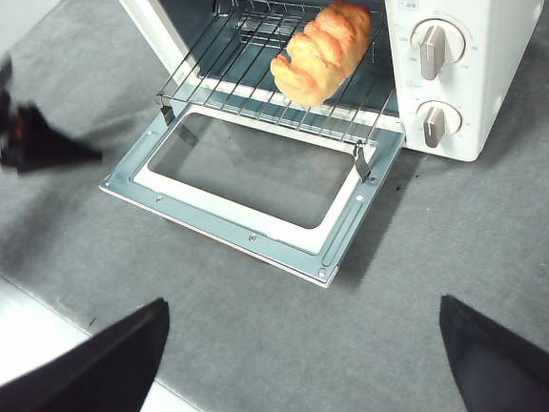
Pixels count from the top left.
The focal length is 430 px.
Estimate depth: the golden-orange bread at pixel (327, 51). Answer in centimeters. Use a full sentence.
The distance from the camera to the golden-orange bread at pixel (327, 51) comes out to 36.8cm.
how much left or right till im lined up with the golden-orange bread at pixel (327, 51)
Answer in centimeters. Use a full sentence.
The horizontal offset in the image from the tool tip to the golden-orange bread at pixel (327, 51) is 2.0cm right.
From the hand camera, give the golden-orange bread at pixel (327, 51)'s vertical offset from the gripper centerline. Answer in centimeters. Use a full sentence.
Seen from the wrist camera, the golden-orange bread at pixel (327, 51) sits off the gripper axis vertically, at 6.3cm up.
